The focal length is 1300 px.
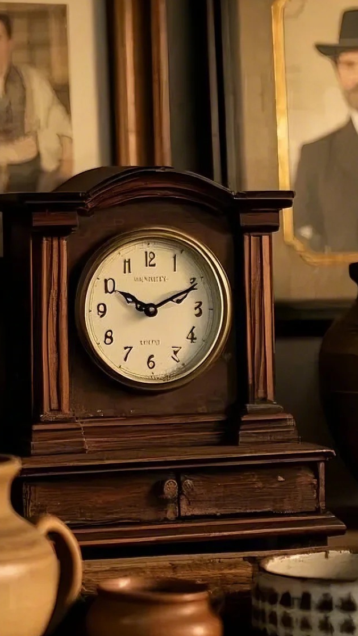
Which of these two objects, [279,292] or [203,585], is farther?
[279,292]

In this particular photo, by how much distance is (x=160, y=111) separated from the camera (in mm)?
1370

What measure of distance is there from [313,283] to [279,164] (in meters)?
0.14

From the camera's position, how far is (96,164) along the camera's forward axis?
1.37 meters

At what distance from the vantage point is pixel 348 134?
1.43 meters

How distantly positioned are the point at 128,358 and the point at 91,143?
0.93 feet

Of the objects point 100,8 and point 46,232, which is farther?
point 100,8

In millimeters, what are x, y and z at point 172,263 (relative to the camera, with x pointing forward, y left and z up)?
(1212, 6, 51)

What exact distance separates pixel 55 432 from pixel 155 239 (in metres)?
0.20

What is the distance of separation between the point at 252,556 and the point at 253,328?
0.69 feet

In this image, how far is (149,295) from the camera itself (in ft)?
3.95

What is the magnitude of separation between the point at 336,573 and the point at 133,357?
26cm

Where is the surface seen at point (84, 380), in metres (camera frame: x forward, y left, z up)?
(1.19, 0.09, -0.06)

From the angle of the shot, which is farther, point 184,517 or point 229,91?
point 229,91

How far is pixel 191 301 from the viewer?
48.0 inches

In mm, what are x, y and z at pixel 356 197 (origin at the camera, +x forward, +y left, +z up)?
(1429, -194, 132)

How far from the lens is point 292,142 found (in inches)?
55.7

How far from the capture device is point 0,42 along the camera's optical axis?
1.34 meters

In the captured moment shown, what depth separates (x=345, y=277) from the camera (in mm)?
1428

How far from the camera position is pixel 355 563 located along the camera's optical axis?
1.16m

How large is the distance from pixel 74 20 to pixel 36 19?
41 millimetres
